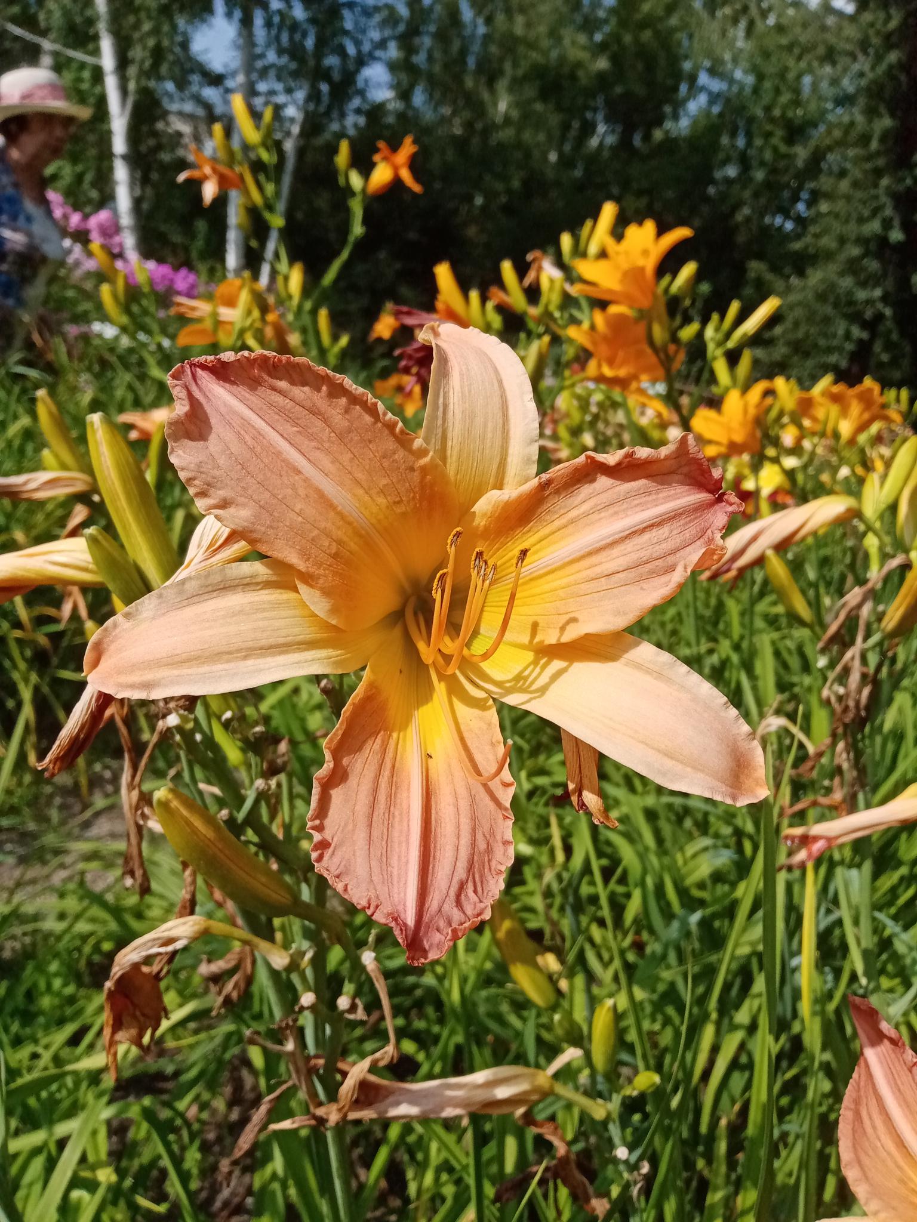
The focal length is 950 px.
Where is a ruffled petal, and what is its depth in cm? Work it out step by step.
Position in the image: (415, 804)
Edges: (400, 626), (427, 960)
Span in pixels = √((427 − 400)² + (960 − 626)²) = 335 px
Physical span ≈ 6.8 cm
Depth = focal length × physical span ÷ span in pixels = 950 × 6.8 ÷ 335 = 19.3 cm
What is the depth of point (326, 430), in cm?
19.7
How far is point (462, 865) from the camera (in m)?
0.188
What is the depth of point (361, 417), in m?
0.199
